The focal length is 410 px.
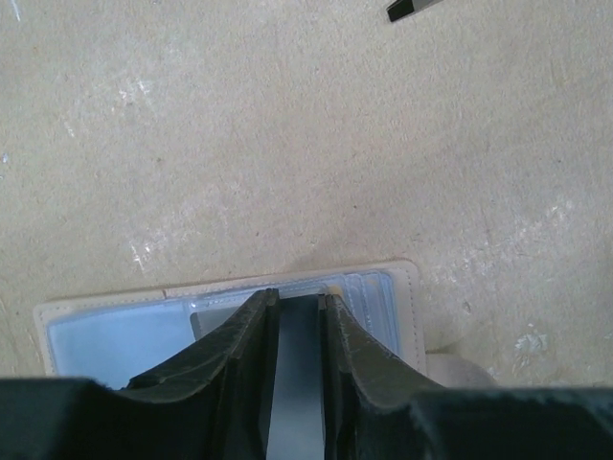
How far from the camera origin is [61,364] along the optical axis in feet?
0.596

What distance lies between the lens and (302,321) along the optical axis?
0.165 meters

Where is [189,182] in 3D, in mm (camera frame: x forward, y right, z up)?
(164, -46, 19)

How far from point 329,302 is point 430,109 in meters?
0.081

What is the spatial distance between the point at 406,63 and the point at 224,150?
0.248ft

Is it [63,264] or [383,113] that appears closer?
[383,113]

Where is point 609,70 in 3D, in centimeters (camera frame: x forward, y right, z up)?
(14.4, 11.0, 5.8)

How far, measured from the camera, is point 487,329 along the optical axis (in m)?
0.164

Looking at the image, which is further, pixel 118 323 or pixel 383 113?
pixel 118 323

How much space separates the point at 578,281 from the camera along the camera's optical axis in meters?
0.158

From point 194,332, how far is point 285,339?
1.53 inches

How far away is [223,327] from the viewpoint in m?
0.105

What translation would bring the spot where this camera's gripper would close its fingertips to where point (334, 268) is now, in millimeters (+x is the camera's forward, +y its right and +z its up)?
(16, 15, 10)

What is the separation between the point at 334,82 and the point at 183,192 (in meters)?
0.072

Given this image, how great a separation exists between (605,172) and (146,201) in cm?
17.8

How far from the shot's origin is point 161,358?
0.176 m

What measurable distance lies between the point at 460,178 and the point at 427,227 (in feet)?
0.073

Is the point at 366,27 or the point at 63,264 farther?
the point at 63,264

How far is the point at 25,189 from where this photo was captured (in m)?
0.170

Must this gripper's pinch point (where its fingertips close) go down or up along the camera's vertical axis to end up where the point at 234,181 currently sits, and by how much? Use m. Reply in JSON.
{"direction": "up", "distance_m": 0.044}

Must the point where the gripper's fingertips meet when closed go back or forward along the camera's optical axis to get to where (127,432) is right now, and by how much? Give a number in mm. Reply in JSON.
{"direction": "back", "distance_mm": 110}

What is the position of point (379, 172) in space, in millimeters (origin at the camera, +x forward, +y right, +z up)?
(157, 28, 22)

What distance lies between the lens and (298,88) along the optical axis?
0.507 feet

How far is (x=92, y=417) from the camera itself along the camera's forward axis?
33mm

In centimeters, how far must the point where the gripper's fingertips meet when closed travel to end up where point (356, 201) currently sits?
4.5
